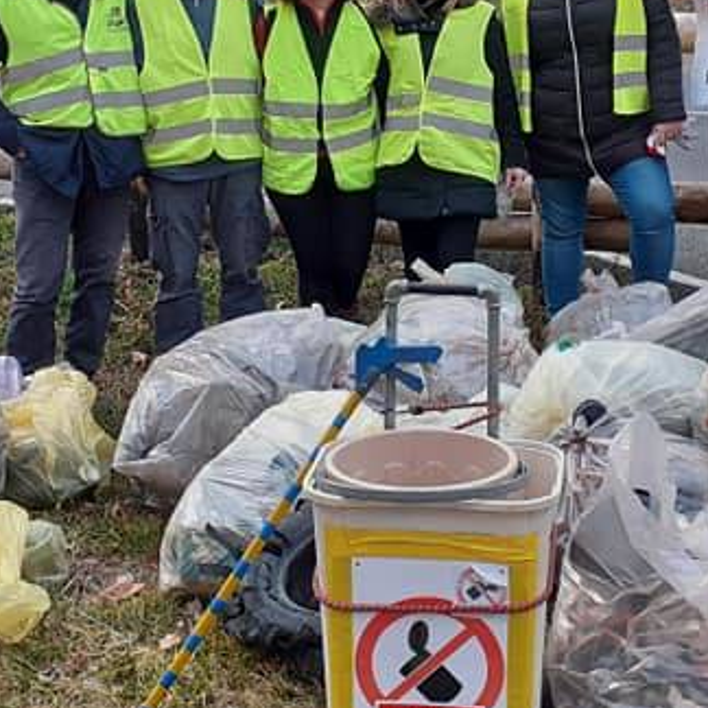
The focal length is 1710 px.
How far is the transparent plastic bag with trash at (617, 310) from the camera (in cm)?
534.8
